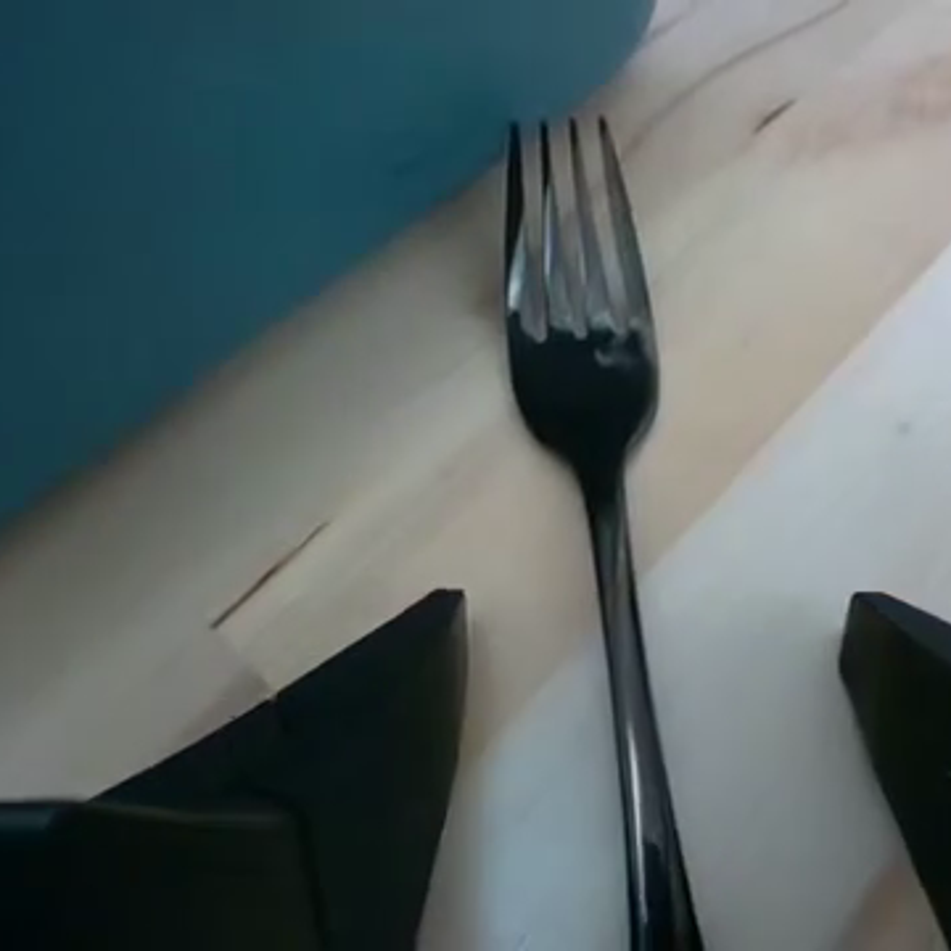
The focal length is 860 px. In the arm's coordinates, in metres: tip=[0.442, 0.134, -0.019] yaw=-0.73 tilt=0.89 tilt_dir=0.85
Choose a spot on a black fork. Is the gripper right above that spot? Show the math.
Black fork: pixel (587, 397)
Spot straight below the gripper: (660, 632)
Error right in the picture ≈ -0.010 m
Error up in the picture ≈ 0.018 m
Picture right, in the arm's axes = (cos(yaw), sin(yaw)) = (cos(-0.73), sin(-0.73)) = (0.745, -0.667)
Picture up, in the arm's axes = (-sin(yaw), cos(yaw)) = (0.667, 0.745)
Move = error right × picture right + error up × picture up = -0.010 × (0.745, -0.667) + 0.018 × (0.667, 0.745) = (0.005, 0.020) m
New position = tip + move = (0.442, 0.134) + (0.005, 0.020) = (0.447, 0.154) m
Length of the move = √(0.005² + 0.020²) = 0.021 m
Lined up (within 0.02 m)? 0.021 ≥ 0.02, so no
